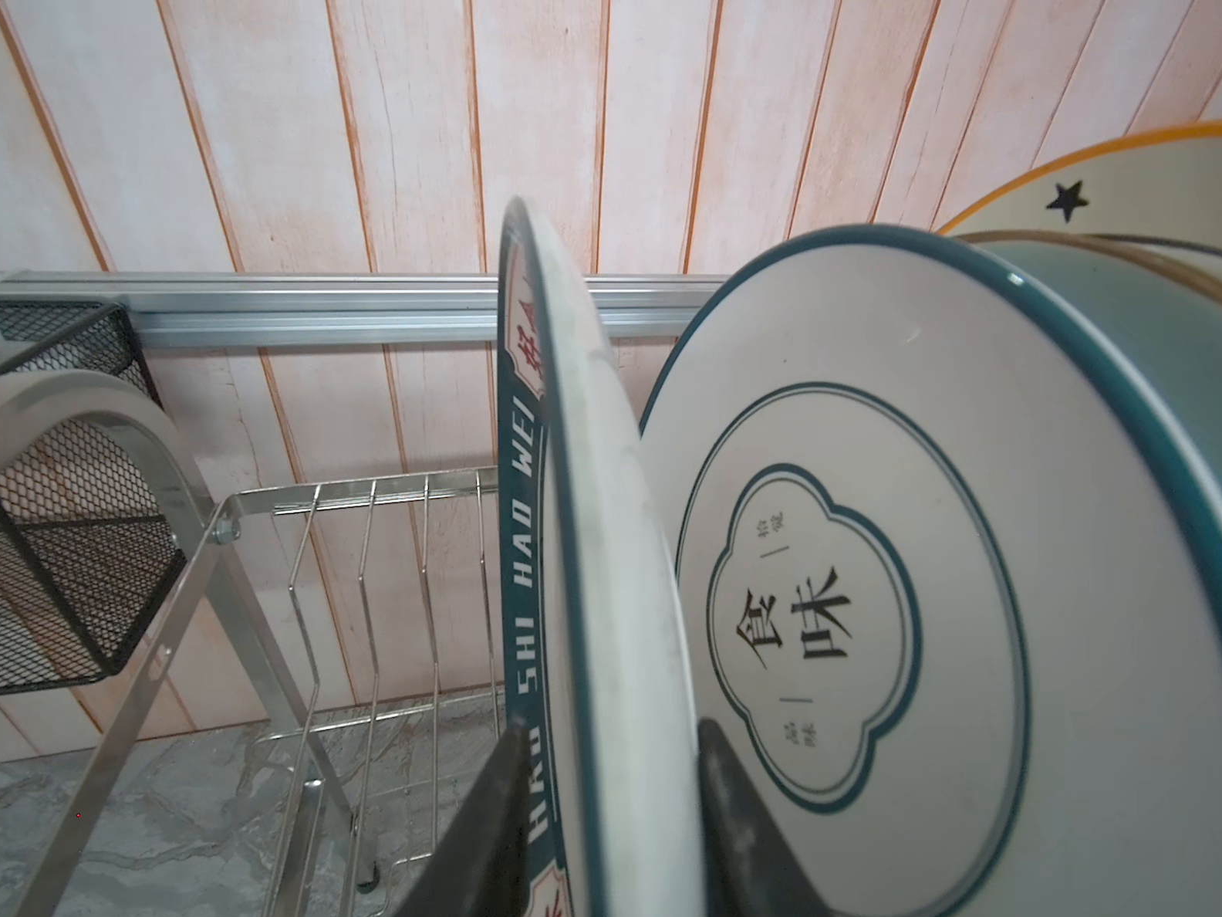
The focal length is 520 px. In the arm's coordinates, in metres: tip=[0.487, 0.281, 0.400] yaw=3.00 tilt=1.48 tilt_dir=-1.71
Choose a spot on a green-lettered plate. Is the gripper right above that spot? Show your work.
Green-lettered plate: at (593, 562)
Going straight down, the gripper lands at: (618, 752)
Offset right in the image ≈ -0.005 m
Offset up in the image ≈ -0.002 m
Image right, in the arm's axes = (cos(yaw), sin(yaw)) = (cos(3.00), sin(3.00)) = (-0.990, 0.141)
Image up, in the arm's axes = (-sin(yaw), cos(yaw)) = (-0.141, -0.990)
Move = offset right × image right + offset up × image up = -0.005 × (-0.990, 0.141) + (-0.002) × (-0.141, -0.990) = (0.005, 0.001) m
Target = tip + move = (0.487, 0.281) + (0.005, 0.001) = (0.492, 0.282) m
Distance to move = √(0.005² + 0.001²) = 0.005 m
Lined up (within 0.02 m)? 0.005 < 0.02, so yes
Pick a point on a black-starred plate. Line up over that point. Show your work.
Black-starred plate: at (1187, 201)
Going straight down, the gripper lands at: (618, 752)
Offset right in the image ≈ 0.146 m
Offset up in the image ≈ 0.094 m
Image right, in the arm's axes = (cos(yaw), sin(yaw)) = (cos(3.00), sin(3.00)) = (-0.990, 0.141)
Image up, in the arm's axes = (-sin(yaw), cos(yaw)) = (-0.141, -0.990)
Move = offset right × image right + offset up × image up = 0.146 × (-0.990, 0.141) + 0.094 × (-0.141, -0.990) = (-0.158, -0.072) m
Target = tip + move = (0.487, 0.281) + (-0.158, -0.072) = (0.329, 0.209) m
Distance to move = √((-0.158)² + (-0.072)²) = 0.174 m
Lined up to begin with (within 0.02 m)? 0.174 ≥ 0.02, so no
